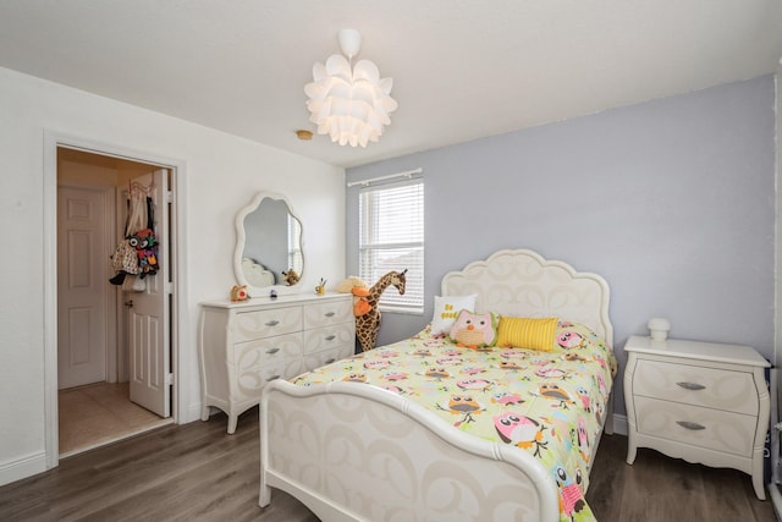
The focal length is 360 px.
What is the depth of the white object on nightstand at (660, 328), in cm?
243.8
